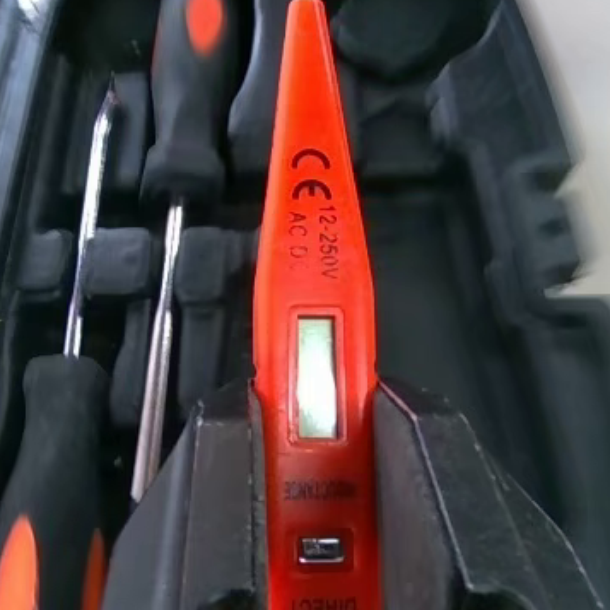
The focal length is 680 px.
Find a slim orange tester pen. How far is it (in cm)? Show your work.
Location: (308, 381)
Edge pixels: (255, 337), (373, 334)
Apparent span = sqrt((373 - 255)^2 + (337 - 334)^2) = 118 px
Real span ≈ 1.7 cm
Depth = focal length * real span / apparent span = 680 * 1.7 / 118 = 9.8 cm
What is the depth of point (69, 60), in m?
0.205
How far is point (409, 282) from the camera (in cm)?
17.8
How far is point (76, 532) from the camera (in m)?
0.138
